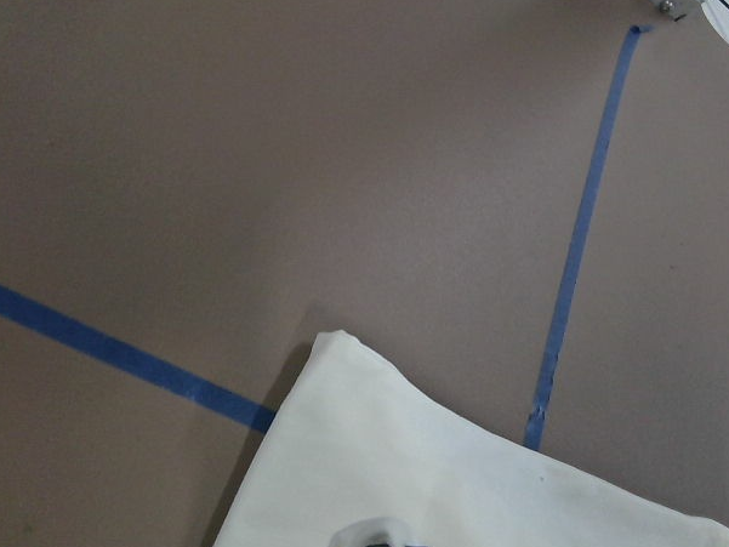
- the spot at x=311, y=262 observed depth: 10.6 inches
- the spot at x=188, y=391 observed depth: 9.2 inches
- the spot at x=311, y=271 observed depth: 10.6 inches
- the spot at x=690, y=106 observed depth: 16.1 inches
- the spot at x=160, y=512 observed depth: 8.6 inches
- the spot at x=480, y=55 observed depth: 13.5 inches
